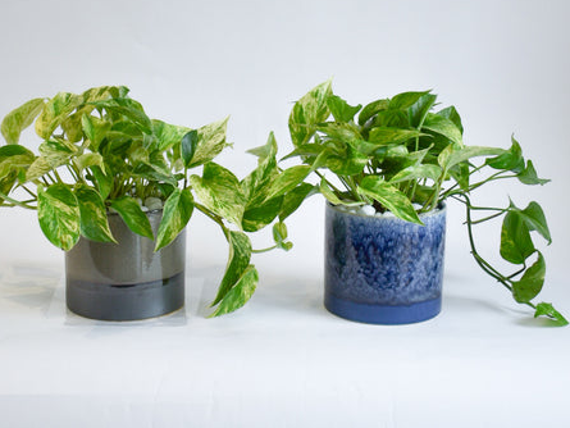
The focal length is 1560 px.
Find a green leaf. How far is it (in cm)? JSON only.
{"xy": [235, 263], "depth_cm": 185.9}
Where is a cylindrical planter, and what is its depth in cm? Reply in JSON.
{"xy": [383, 267], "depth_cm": 189.3}
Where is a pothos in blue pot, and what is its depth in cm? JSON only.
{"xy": [406, 203], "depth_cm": 181.2}
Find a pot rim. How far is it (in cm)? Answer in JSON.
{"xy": [384, 214], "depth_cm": 188.5}
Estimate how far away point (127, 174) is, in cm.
189.7
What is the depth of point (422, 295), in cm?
192.8
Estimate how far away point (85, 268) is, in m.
1.91
